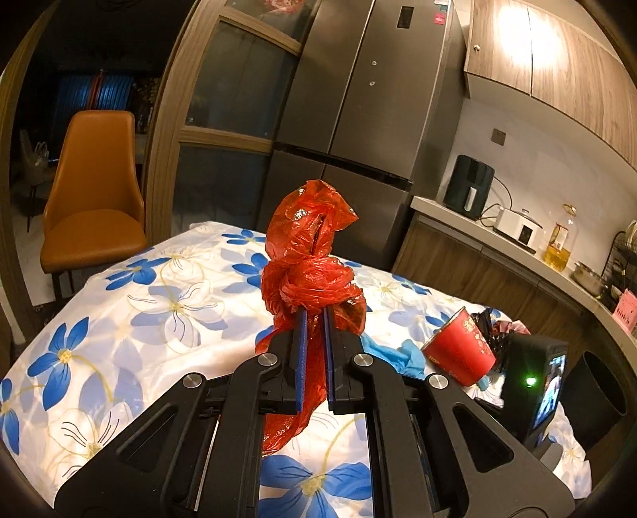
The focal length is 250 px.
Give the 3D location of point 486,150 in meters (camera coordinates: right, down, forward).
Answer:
(1.019, -0.616, 1.087)

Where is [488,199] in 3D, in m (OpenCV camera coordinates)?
(1.008, -0.318, 1.126)

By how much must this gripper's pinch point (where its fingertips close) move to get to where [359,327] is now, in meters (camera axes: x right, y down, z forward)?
(0.025, 0.007, 0.001)

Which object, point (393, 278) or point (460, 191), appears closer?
point (393, 278)

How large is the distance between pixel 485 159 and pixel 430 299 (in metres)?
1.210

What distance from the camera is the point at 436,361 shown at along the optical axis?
249 millimetres

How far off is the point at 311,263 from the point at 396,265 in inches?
37.84

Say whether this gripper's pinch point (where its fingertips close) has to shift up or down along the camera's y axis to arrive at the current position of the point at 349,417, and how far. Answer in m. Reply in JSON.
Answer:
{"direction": "down", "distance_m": 0.108}

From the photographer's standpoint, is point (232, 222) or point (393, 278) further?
point (232, 222)

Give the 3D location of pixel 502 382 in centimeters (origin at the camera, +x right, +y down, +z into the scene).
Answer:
(27.4, 18.9, 23.7)

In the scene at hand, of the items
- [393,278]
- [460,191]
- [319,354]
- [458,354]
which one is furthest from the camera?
[460,191]

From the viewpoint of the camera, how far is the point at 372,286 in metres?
0.421

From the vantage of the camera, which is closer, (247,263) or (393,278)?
(247,263)

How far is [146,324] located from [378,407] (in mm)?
227

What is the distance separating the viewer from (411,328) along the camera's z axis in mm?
328

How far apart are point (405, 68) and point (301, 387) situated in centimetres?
103.0

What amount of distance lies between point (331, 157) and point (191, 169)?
615 millimetres

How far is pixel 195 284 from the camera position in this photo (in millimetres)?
276

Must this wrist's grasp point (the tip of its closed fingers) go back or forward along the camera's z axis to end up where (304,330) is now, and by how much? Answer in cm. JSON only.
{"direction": "back", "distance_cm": 3.1}

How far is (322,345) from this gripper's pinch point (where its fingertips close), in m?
0.027

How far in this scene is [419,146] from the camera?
2.432ft

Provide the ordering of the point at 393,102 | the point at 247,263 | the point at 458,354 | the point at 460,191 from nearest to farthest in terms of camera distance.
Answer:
the point at 458,354
the point at 247,263
the point at 393,102
the point at 460,191

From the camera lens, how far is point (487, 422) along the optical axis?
42mm

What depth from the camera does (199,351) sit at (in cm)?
19.0

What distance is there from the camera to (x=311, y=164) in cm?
102.3

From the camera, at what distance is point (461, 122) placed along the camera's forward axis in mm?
1134
